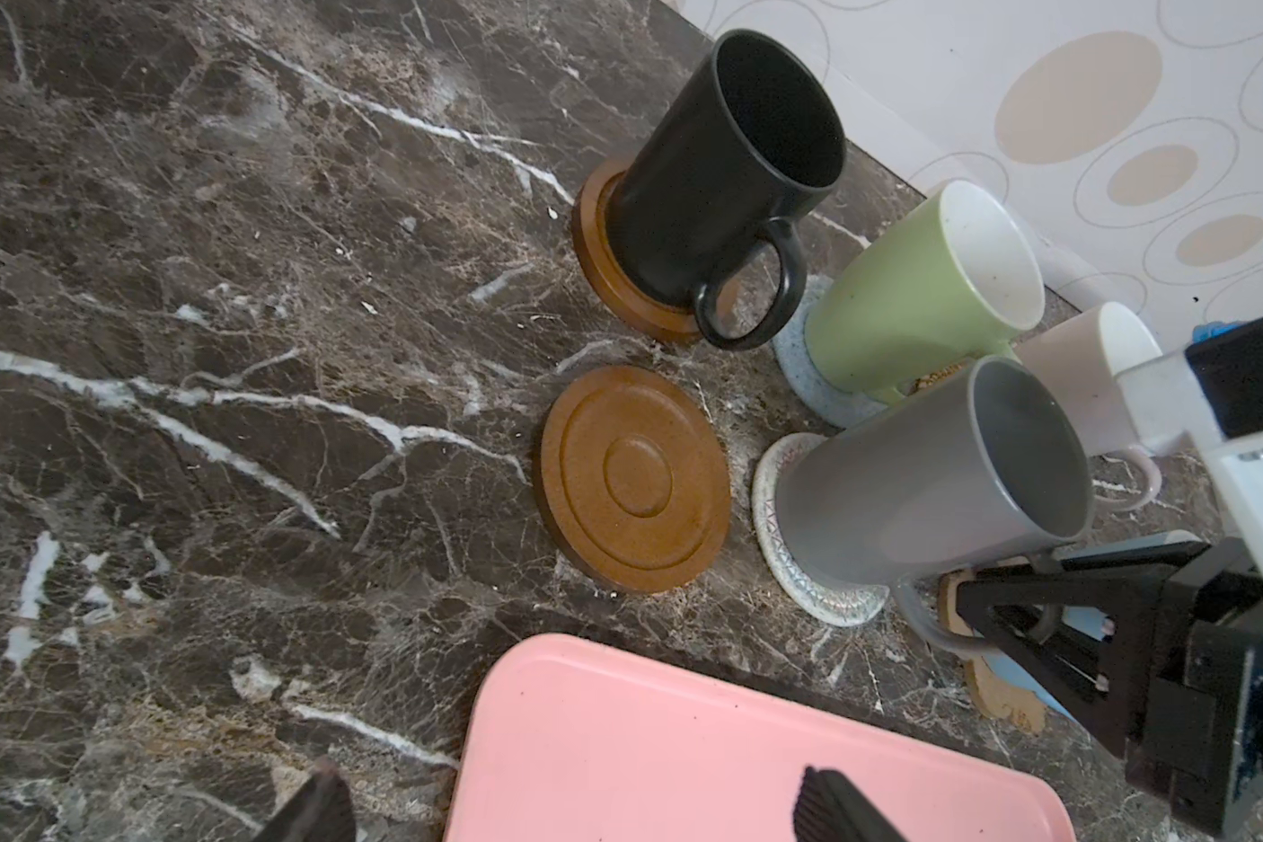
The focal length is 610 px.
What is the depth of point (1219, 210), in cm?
54.2
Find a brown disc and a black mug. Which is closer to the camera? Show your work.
Brown disc: pixel (631, 487), depth ~ 29.8 cm
Black mug: pixel (739, 162), depth ~ 26.0 cm
Compare the depths: 26.0 < 29.8
Closer to the camera: black mug
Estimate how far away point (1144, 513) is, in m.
0.543
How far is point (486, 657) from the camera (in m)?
0.251
